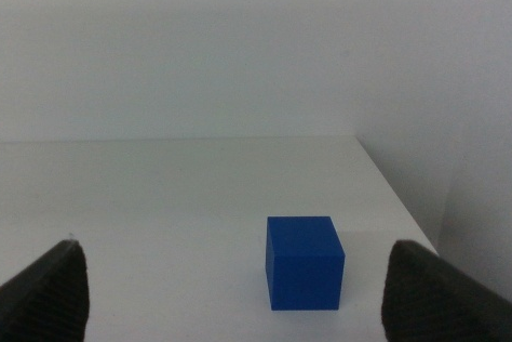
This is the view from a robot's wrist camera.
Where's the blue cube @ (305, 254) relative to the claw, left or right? right
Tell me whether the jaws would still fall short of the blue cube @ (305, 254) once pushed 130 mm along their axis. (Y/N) Y
